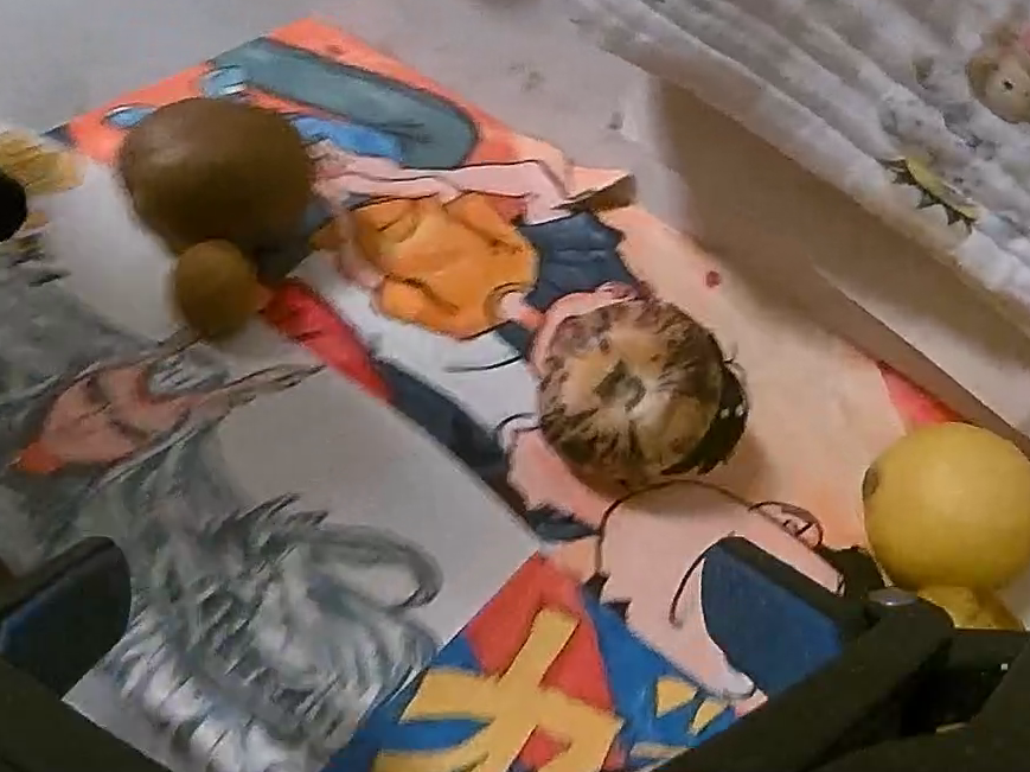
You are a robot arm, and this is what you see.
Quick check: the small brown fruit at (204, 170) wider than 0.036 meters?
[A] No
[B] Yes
B
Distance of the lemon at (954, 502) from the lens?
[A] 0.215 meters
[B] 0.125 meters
A
